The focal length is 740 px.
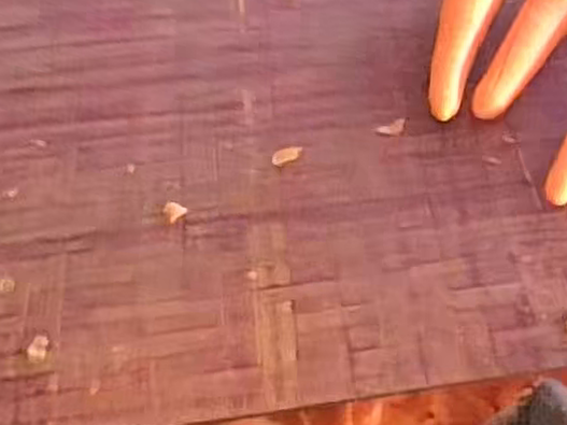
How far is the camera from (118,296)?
48.7cm

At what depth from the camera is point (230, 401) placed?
0.433m

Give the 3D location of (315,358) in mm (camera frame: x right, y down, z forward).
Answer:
(21, 87, 441)

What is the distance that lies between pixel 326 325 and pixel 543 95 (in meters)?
0.247

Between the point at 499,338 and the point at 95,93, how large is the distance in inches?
13.58

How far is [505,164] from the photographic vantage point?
50.4 centimetres

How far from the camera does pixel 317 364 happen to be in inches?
17.28

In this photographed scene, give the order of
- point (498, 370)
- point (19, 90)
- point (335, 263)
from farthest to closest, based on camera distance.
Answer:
point (19, 90)
point (335, 263)
point (498, 370)

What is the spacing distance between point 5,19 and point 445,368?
1.457ft

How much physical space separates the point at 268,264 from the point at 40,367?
14.2cm

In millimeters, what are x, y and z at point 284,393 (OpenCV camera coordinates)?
(3, 104, 430)

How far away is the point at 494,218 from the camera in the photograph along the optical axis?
47.8cm

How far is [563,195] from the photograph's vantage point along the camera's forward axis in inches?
18.15

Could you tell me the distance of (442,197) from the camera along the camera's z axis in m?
0.493

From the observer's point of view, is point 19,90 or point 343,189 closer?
point 343,189

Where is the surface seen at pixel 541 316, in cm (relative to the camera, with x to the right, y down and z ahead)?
(15.8, 6.4, 43.2)

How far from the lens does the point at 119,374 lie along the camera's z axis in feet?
1.492

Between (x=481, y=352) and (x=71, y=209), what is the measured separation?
11.31 inches

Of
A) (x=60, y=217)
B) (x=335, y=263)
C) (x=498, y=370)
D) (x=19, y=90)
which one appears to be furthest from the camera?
(x=19, y=90)

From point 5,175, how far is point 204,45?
6.72 inches

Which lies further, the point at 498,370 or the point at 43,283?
the point at 43,283

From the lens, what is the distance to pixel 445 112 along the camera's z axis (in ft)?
1.711
